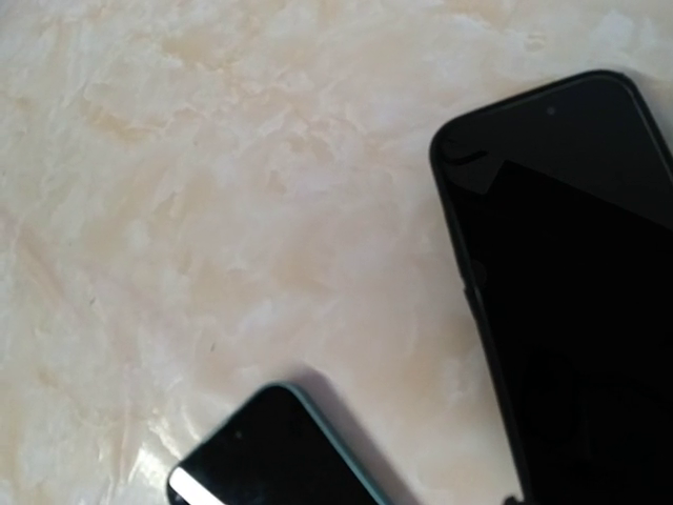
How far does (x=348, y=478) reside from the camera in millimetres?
168

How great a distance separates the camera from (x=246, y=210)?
0.22 metres

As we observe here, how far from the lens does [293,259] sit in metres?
0.20

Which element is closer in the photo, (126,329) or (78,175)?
(126,329)

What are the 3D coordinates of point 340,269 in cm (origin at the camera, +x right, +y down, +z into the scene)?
(0.3, 0.6, 19.7)

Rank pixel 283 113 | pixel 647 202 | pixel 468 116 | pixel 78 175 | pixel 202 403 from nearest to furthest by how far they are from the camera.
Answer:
pixel 647 202 → pixel 468 116 → pixel 202 403 → pixel 283 113 → pixel 78 175

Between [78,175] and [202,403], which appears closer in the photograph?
[202,403]

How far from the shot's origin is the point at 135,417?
0.21m

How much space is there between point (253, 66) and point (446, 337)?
0.15 metres

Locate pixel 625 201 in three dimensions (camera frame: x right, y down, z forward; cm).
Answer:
(9.1, -1.6, 15.4)

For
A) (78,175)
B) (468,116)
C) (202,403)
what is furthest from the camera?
(78,175)

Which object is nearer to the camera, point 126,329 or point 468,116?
point 468,116

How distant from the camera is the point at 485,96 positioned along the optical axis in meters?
0.19

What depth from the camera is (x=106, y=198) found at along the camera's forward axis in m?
0.25

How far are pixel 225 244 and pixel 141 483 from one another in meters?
0.11

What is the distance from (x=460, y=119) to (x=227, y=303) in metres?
0.11

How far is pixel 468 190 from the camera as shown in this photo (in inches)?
6.84

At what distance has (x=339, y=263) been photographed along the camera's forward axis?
197mm

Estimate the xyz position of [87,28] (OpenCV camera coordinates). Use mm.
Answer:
(-150, -138, 300)

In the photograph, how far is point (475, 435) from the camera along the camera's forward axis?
164 millimetres

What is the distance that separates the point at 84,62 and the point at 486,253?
25.8 centimetres

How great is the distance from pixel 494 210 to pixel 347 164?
6.3 centimetres

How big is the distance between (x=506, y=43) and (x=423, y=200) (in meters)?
0.07
